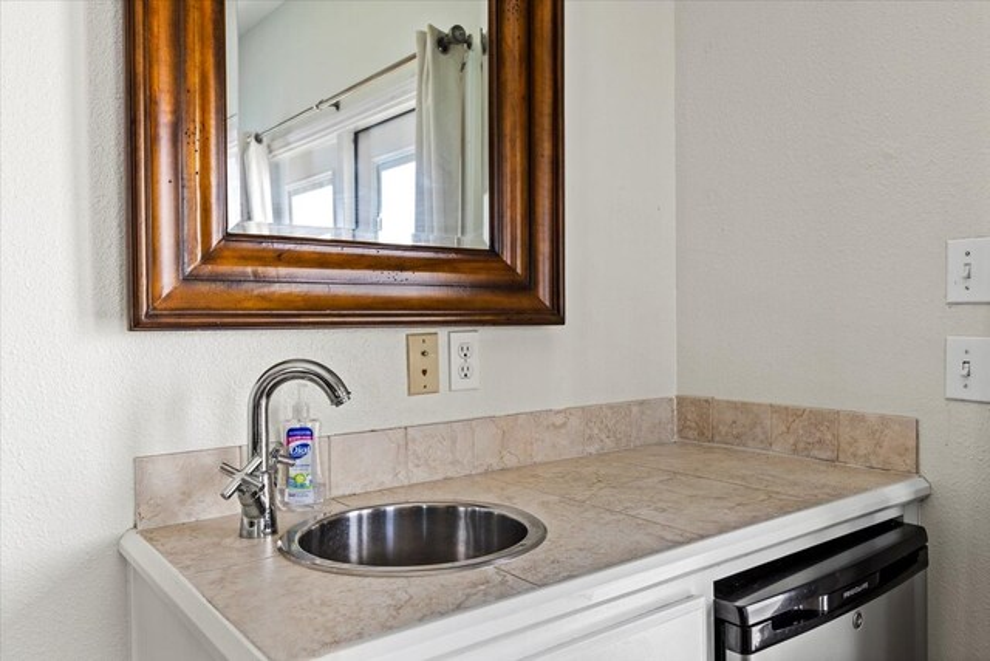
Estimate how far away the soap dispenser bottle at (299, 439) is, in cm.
125.5
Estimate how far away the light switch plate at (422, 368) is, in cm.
145.7
